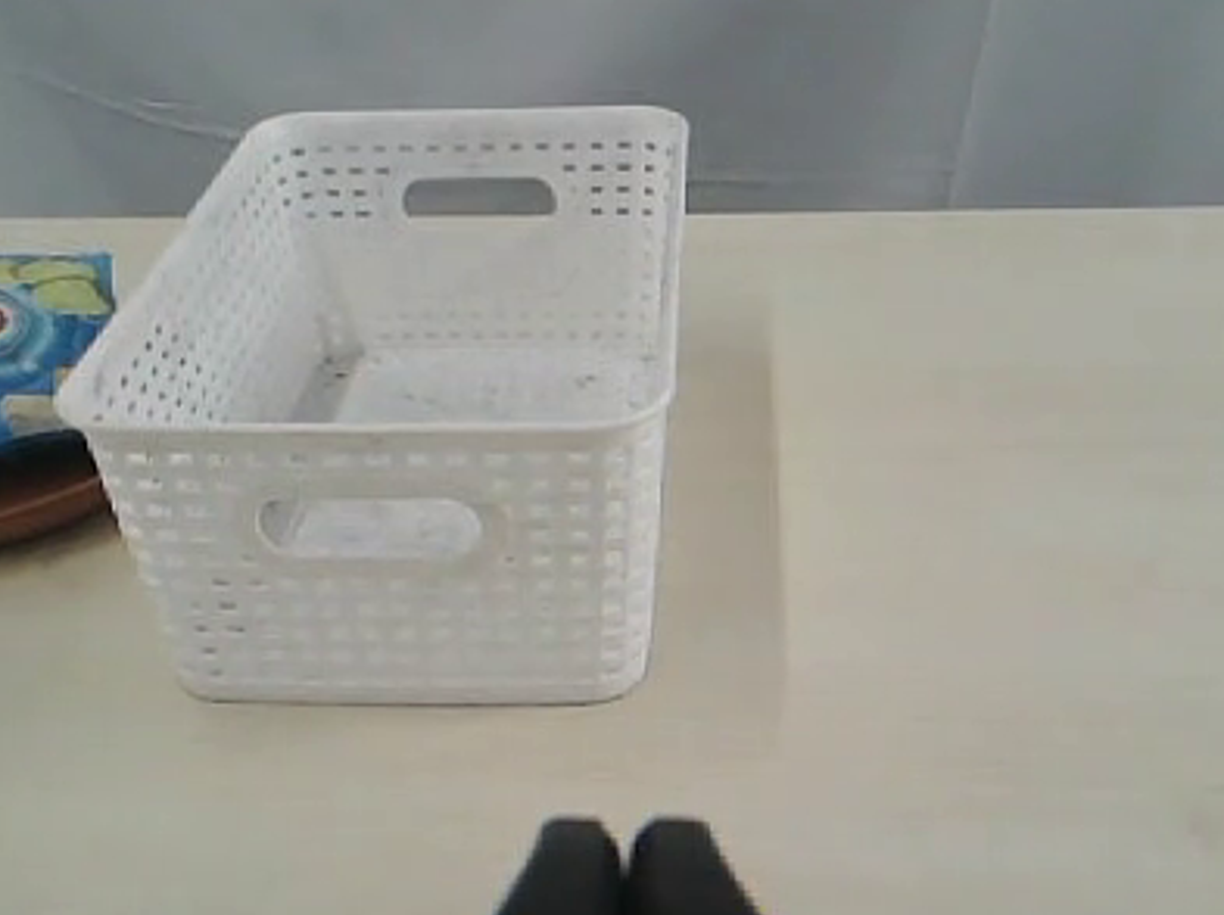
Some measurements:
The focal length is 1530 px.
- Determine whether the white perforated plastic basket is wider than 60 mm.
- yes
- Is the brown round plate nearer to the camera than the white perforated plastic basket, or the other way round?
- the white perforated plastic basket
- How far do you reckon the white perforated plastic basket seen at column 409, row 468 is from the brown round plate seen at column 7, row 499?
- 195 mm
